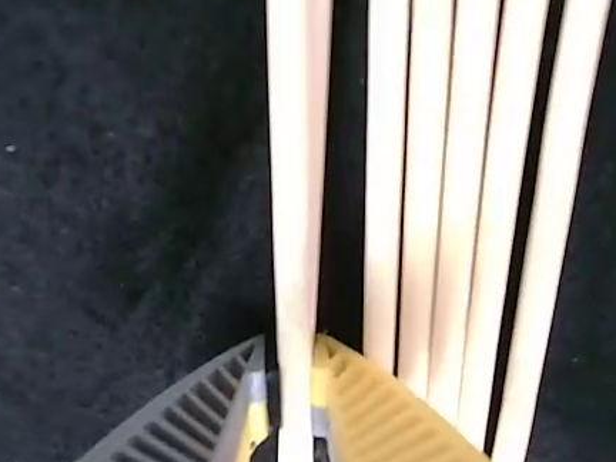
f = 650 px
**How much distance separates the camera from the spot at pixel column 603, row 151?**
around 4.3 in

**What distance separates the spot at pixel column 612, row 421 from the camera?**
around 5.1 in

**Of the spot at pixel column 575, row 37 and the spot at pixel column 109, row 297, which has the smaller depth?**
the spot at pixel column 575, row 37

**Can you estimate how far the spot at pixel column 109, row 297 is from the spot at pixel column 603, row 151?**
around 3.7 in

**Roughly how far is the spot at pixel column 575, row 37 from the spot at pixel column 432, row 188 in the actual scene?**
around 1.3 in

